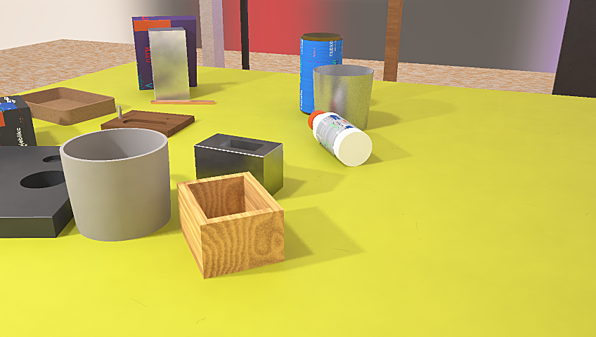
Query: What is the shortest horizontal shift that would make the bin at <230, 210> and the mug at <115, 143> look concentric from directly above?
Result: 11.4 cm
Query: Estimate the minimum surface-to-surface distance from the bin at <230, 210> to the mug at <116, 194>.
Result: 1.6 cm
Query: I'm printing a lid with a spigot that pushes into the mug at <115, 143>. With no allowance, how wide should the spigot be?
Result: 8.5 cm
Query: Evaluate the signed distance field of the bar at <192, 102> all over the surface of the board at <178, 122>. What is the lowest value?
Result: 7.2 cm
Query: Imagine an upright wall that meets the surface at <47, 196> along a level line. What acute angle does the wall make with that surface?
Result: 90 deg
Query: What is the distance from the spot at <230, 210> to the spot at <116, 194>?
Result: 10.1 cm
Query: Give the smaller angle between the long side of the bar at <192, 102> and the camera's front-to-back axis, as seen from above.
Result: 89 deg
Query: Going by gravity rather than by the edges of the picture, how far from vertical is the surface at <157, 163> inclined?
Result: 1 deg
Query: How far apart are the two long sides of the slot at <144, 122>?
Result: 2.5 cm
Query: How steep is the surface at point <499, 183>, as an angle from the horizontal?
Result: 0 deg
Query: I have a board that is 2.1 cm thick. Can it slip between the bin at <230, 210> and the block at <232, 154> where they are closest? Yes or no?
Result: yes
